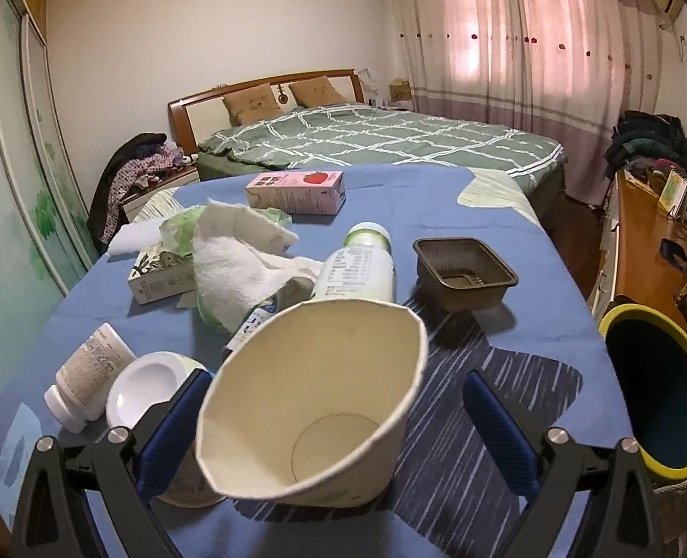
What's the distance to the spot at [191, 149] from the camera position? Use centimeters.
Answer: ~196.4 centimeters
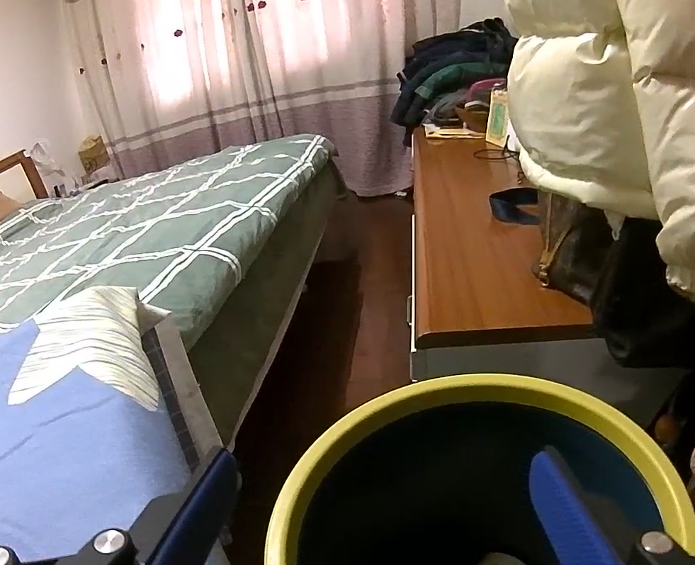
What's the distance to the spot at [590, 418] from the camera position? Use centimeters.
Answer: ~23.5 centimeters
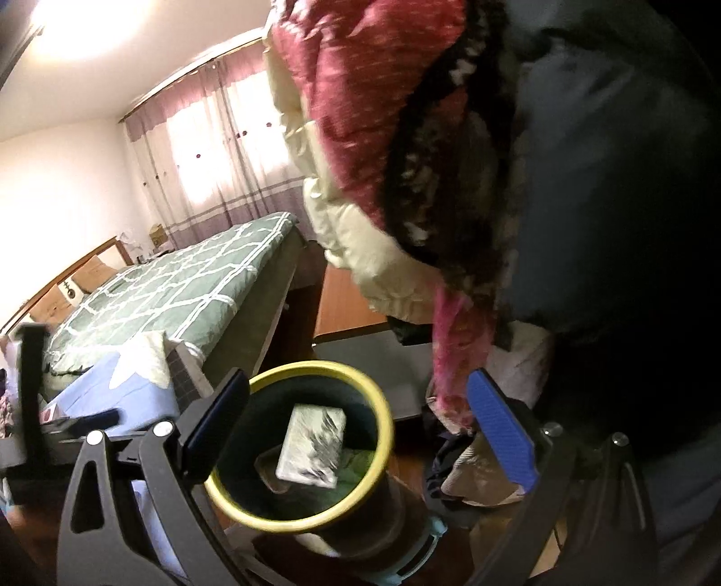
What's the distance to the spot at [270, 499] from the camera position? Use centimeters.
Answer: ~30.6 centimeters
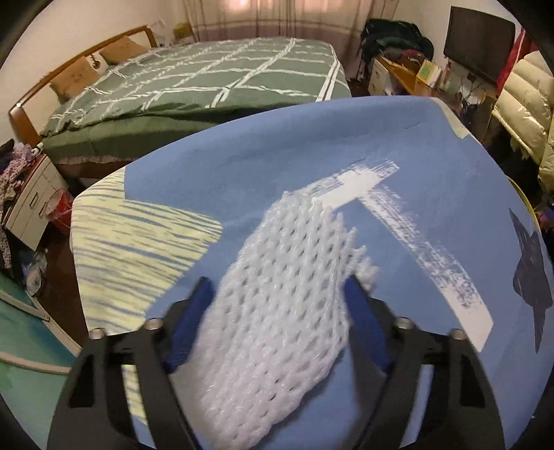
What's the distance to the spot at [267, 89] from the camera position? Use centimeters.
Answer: ~63.6 centimeters
